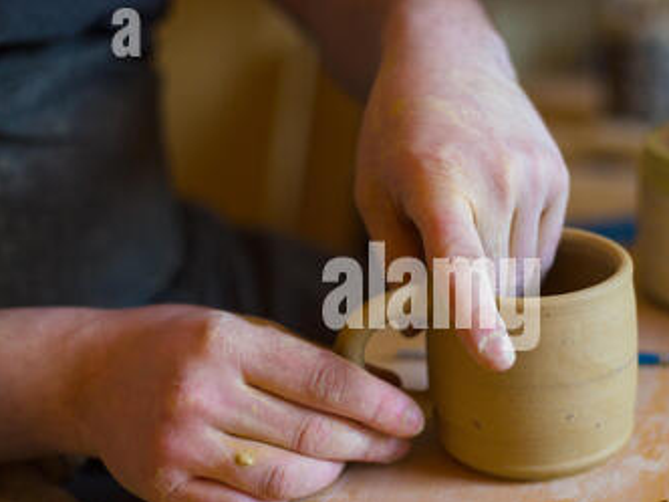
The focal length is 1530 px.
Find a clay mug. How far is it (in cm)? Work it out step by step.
Location: (545, 380)
Endpoints: (448, 448), (633, 299)
Span in pixels = √((633 - 448)² + (448 - 299)²) = 238 px
Physical span ≈ 9.8 cm
Distance from the camera = focal length · physical span / span in pixels = 1530 · 9.8 / 238 = 63.0 cm
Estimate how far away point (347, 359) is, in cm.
63.0
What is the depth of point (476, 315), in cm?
59.2
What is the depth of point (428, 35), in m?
0.73
